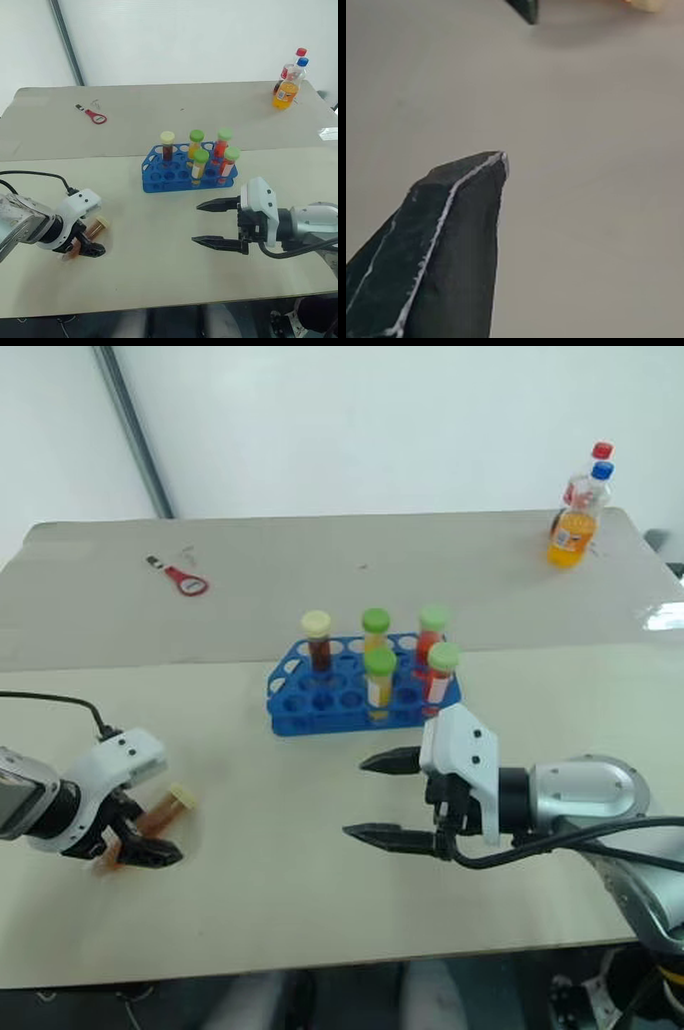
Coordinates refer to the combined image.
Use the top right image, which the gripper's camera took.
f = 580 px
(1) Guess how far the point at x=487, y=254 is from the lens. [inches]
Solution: 3.6
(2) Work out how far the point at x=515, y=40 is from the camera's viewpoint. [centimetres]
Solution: 30.2
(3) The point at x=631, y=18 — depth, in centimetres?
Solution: 30.2
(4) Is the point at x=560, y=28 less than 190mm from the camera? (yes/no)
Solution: no
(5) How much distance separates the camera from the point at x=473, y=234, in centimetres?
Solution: 8.3
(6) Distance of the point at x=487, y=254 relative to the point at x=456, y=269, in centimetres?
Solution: 1.7
